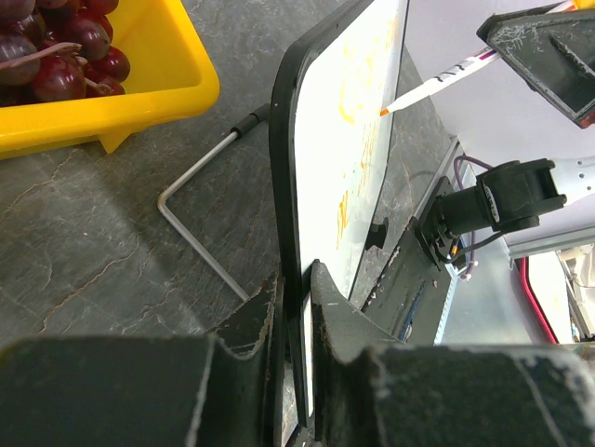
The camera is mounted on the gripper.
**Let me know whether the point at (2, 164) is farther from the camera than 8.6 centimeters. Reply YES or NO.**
YES.

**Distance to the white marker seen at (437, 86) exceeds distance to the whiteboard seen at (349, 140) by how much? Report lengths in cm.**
7.5

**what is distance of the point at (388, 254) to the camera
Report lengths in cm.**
41.4

